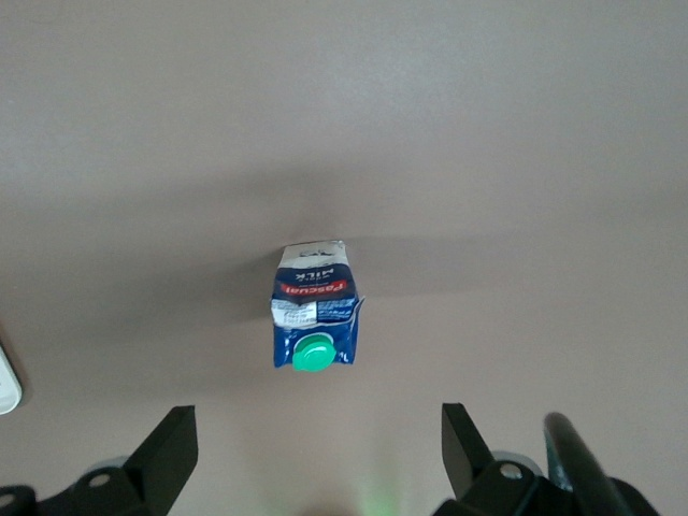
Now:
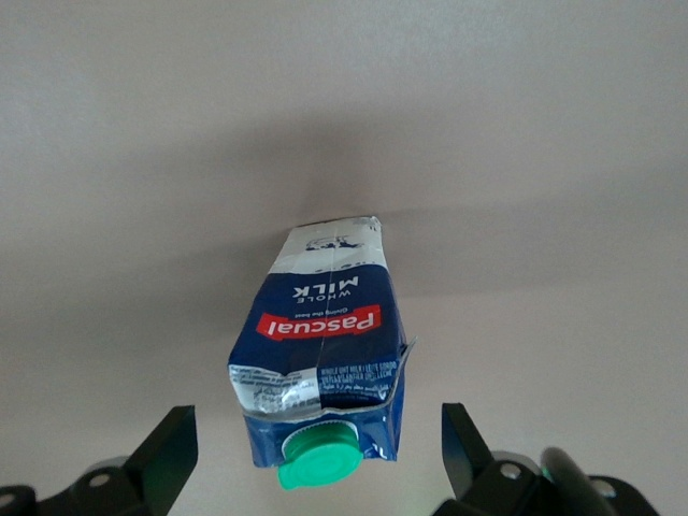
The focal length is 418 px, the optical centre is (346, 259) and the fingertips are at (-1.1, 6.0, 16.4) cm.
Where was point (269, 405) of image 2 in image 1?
[291, 320]
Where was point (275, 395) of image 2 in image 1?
[295, 313]
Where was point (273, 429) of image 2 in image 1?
[292, 333]
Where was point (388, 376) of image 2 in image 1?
[350, 306]
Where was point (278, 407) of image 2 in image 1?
[295, 321]
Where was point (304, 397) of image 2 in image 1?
[308, 316]
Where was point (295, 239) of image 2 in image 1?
[290, 251]
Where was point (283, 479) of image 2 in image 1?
[296, 362]
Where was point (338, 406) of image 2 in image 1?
[325, 322]
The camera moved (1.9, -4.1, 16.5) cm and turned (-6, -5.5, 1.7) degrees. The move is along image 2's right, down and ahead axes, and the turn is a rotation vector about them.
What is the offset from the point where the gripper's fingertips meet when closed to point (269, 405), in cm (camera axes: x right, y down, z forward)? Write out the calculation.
In image 1: (291, 320)
Lens distortion: small
Corrected for the turn = (291, 320) rotated by (6, 5.5, -1.7) degrees = (333, 276)
Disparity in y = 276 - 405 = -129 px
Pixels from centre = 276 - 259 = 17 px
Depth = (focal length * move down - pixels from centre * move ahead) / disparity = (418 * (-4.1) - 17 * 16.5) / (-129) = (-1713.8 - 280.5) / (-129) = -1994.3 / (-129) = 15.5 cm
Right of the camera = (x - centre x) * depth / focal length = (269 - 346) * 15.5 / 418 = -2.9 cm
Down from the camera = (y - centre y) * depth / focal length = (405 - 259) * 15.5 / 418 = 5.4 cm
Offset = (right, down, depth) - fingertips = (-2.9, 5.4, 15.5) - (-1.1, 6.0, 16.4) = (-1.8, -0.6, -0.9) cm
Between the fingers? yes
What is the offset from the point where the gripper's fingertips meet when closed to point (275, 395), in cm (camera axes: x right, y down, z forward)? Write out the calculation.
In image 1: (295, 313)
Lens distortion: small
Corrected for the turn = (295, 313) rotated by (6, 5.5, -1.7) degrees = (337, 270)
Disparity in y = 270 - 395 = -125 px
Pixels from centre = 270 - 259 = 11 px
Depth = (focal length * move down - pixels from centre * move ahead) / disparity = (418 * (-4.1) - 11 * 16.5) / (-125) = (-1713.8 - 181.5) / (-125) = -1895.3 / (-125) = 15.2 cm
Right of the camera = (x - centre x) * depth / focal length = (275 - 346) * 15.2 / 418 = -2.6 cm
Down from the camera = (y - centre y) * depth / focal length = (395 - 259) * 15.2 / 418 = 4.9 cm
Offset = (right, down, depth) - fingertips = (-2.6, 4.9, 15.2) - (-1.1, 6.0, 16.4) = (-1.5, -1.1, -1.2) cm
Between the fingers? maybe
